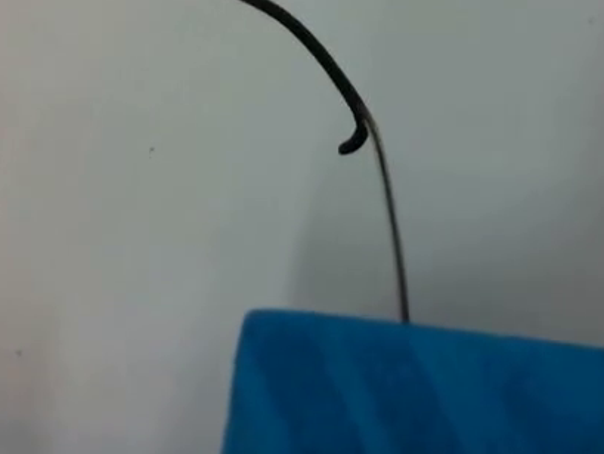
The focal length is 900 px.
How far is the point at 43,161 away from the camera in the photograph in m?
0.163

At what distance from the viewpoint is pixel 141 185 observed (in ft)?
0.521

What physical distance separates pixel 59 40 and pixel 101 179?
0.028 m

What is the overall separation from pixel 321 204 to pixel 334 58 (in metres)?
0.026

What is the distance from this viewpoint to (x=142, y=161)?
0.160 metres

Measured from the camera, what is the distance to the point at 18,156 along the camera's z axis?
0.537 feet

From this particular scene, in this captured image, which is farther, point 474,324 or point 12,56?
point 12,56

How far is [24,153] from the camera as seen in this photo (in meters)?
0.164

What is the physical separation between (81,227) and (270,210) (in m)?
0.033

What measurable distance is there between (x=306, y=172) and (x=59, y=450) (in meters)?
0.061

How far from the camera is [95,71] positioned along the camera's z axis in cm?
16.4

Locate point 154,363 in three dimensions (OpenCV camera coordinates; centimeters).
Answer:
(-2.5, 2.3, 15.2)

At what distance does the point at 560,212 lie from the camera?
14.6 cm

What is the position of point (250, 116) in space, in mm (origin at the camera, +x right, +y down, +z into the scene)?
(-9, -19, 158)

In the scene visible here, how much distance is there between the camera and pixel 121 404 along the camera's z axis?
0.498ft

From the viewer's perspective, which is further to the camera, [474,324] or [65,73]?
[65,73]

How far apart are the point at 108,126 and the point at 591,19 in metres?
0.086

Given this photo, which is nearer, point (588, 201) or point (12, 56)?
point (588, 201)

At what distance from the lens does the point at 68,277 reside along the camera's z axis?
0.158 meters

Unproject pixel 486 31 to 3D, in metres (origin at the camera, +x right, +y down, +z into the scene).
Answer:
(0.032, -0.034, 0.154)
